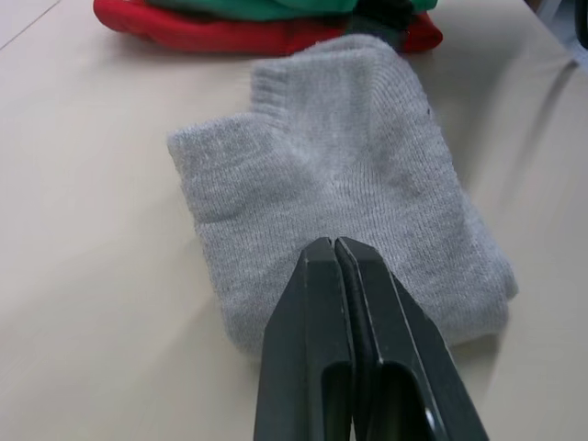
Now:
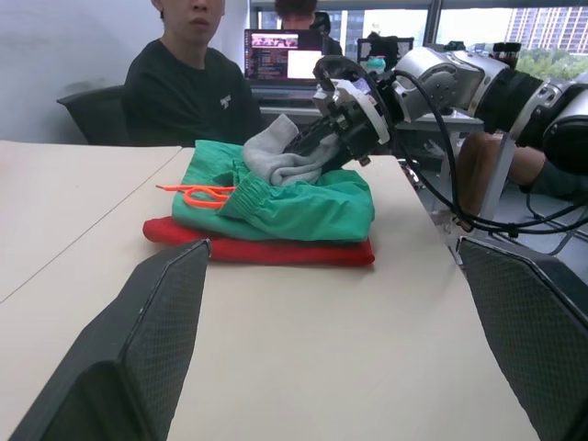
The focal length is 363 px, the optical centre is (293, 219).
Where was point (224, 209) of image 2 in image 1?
out of view
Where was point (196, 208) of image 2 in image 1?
out of view
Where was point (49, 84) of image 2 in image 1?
out of view
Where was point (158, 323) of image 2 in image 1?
on the gripper
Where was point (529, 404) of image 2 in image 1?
on the gripper
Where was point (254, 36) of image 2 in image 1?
out of view
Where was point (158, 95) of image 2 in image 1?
out of view
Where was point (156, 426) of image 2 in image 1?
on the gripper
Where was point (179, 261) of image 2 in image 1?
on the gripper
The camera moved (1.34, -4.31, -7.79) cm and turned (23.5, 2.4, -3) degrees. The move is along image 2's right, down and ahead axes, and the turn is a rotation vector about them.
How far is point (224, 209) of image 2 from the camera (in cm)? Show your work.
Same point in image 1: out of view, so can't triangulate
Estimated depth ≈ 34.4 cm
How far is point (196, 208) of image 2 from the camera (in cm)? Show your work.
Same point in image 1: out of view, so can't triangulate
Estimated depth ≈ 35.8 cm
